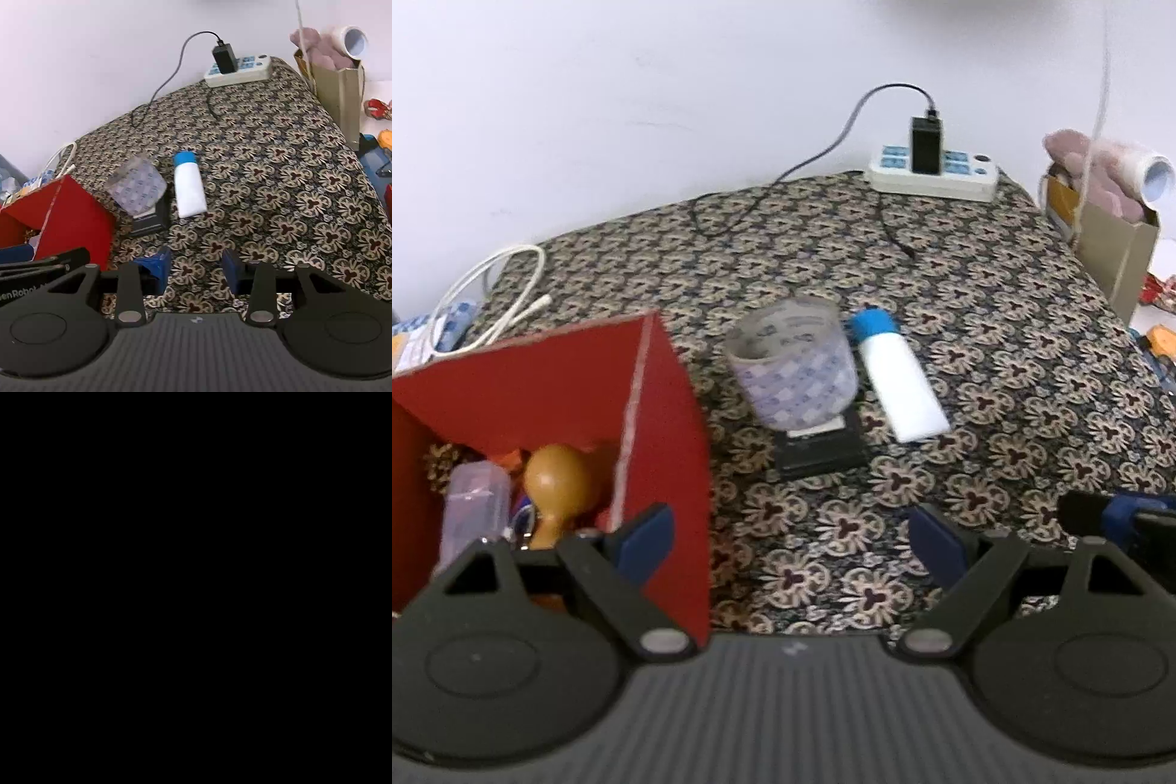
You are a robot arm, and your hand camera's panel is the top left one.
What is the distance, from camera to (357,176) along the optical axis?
24.4 cm

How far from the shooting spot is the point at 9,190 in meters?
0.763

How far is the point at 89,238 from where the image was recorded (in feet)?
1.019

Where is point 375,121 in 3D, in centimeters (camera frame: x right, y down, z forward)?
(44.6, -18.6, 40.4)

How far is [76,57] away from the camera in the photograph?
490 millimetres

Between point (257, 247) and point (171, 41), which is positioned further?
point (171, 41)

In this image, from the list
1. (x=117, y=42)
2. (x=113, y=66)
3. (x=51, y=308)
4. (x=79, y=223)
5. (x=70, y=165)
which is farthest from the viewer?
(x=70, y=165)

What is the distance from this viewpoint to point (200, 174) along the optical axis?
359 millimetres

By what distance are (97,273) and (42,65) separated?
0.737m

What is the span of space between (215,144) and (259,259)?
0.222 m

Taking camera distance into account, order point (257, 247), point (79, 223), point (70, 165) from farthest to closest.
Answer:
point (70, 165) > point (79, 223) > point (257, 247)

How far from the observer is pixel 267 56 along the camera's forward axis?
0.449 m

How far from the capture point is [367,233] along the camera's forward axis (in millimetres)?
201

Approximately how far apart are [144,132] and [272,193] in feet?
1.189

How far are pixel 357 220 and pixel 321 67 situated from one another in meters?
0.286

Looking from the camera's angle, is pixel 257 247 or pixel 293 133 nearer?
pixel 257 247

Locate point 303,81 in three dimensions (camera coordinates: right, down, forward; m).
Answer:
(0.234, -0.250, 0.405)

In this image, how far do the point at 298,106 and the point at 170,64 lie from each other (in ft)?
1.205

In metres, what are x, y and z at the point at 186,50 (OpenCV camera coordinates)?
(-0.027, -0.385, 0.506)

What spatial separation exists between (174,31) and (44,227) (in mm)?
532

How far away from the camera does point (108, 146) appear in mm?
567

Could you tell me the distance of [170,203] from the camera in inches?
13.75
